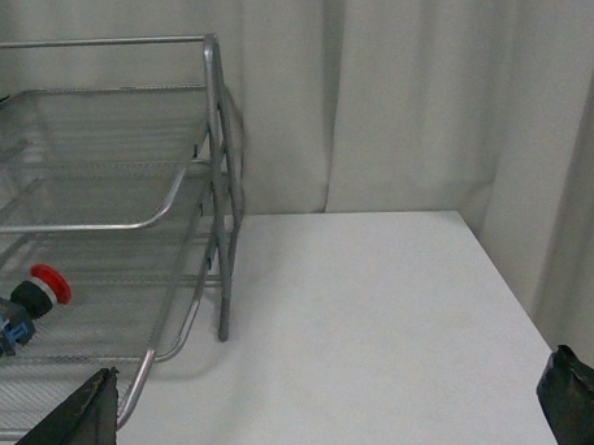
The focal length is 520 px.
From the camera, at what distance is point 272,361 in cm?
48.6

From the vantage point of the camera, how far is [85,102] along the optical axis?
65.7 centimetres

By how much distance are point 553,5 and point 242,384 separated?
531 millimetres

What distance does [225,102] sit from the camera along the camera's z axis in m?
0.646

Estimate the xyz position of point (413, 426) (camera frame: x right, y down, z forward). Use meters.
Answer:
(0.095, 0.166, 0.418)

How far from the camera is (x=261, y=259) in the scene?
2.109ft

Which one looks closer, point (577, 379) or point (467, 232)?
point (577, 379)

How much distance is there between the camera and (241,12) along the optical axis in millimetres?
612

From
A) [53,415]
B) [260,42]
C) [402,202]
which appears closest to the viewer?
[53,415]

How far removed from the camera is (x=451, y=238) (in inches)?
27.22

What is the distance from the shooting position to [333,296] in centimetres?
58.0

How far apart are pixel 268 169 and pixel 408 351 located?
1.073ft

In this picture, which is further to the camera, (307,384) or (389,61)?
(389,61)

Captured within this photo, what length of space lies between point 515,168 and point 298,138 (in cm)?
28.2

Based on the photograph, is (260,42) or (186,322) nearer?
(186,322)

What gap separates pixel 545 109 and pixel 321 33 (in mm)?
280

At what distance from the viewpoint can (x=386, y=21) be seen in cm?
62.7

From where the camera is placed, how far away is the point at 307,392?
1.479 feet

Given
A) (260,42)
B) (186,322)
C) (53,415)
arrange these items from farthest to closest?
(260,42)
(186,322)
(53,415)

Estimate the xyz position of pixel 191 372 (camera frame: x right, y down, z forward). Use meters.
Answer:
(-0.098, 0.140, 0.470)

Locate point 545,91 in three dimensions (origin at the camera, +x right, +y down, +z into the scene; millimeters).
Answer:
(289, -152, 628)

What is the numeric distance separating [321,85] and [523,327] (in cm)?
36.5

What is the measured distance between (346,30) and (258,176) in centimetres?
21.8
